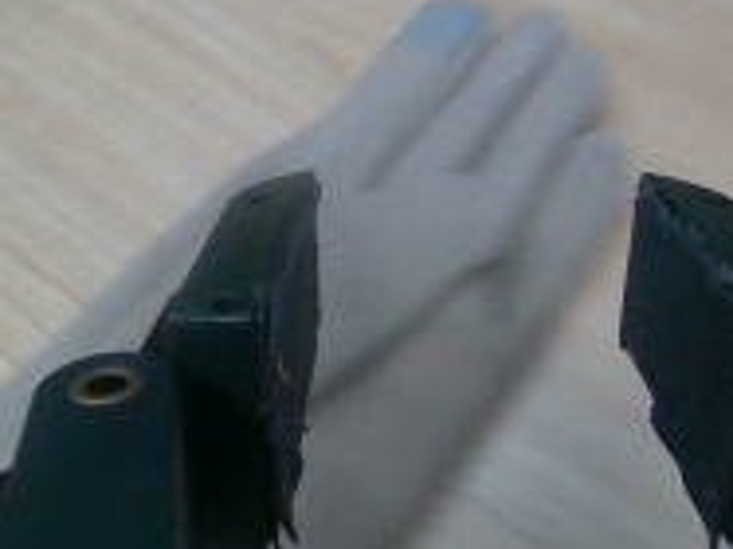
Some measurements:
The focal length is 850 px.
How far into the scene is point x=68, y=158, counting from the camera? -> Estimated at 22.1 centimeters.
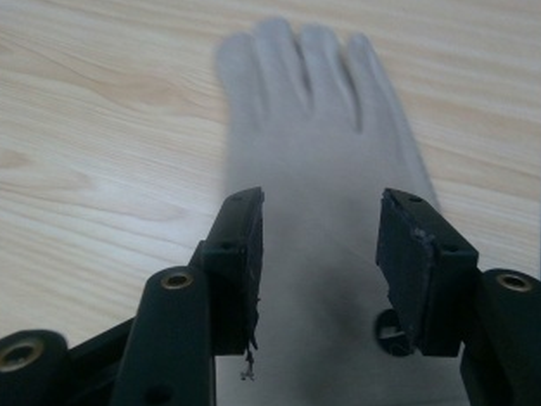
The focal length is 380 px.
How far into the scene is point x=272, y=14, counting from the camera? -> Estimated at 23.1 centimeters.
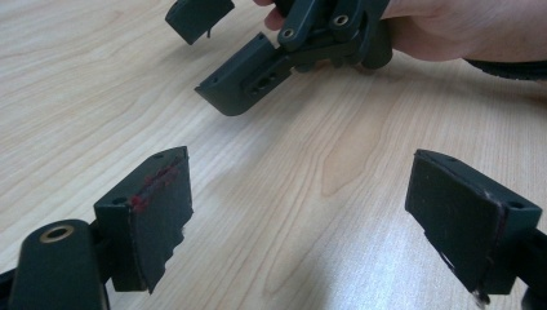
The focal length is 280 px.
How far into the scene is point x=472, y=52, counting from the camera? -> Estimated at 18.5 centimeters.
